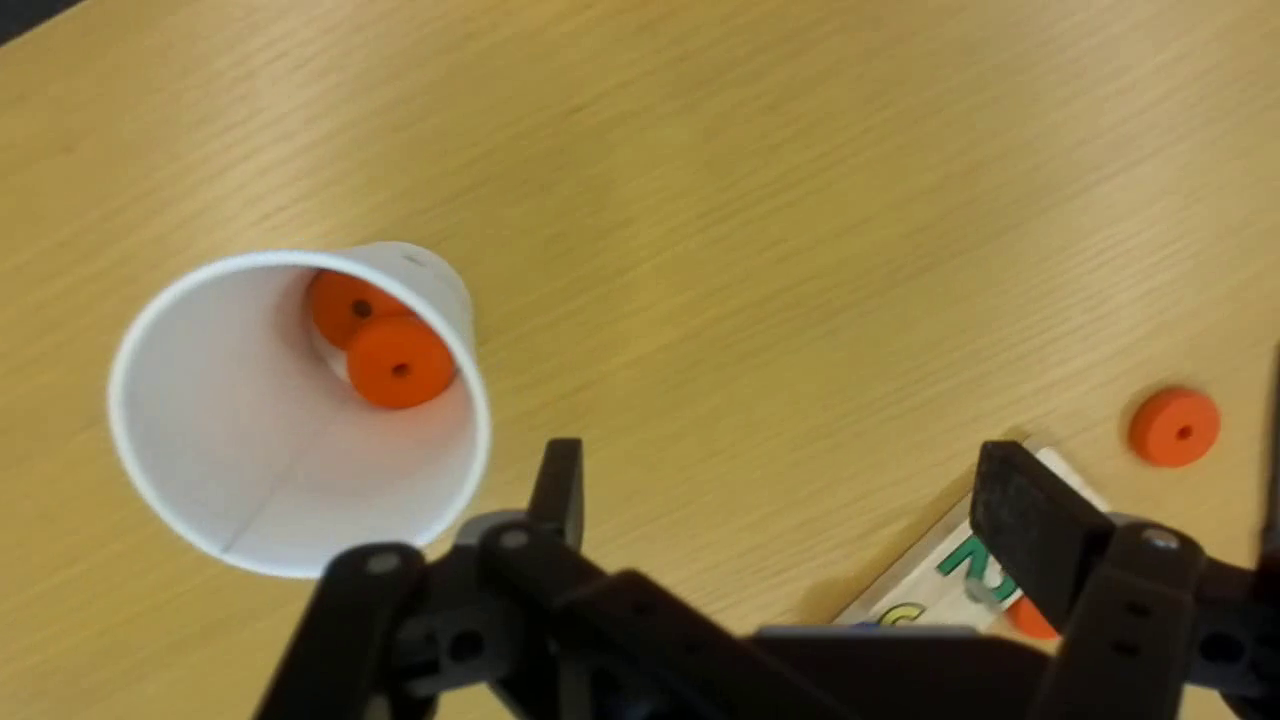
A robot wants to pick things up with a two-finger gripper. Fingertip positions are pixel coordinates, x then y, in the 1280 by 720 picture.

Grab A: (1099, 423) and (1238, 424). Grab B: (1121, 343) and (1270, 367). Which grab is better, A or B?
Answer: A

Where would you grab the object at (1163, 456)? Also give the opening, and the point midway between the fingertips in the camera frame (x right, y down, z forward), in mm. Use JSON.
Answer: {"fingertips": [[1128, 477], [1208, 370]], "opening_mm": 58, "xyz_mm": [237, 29, 334]}

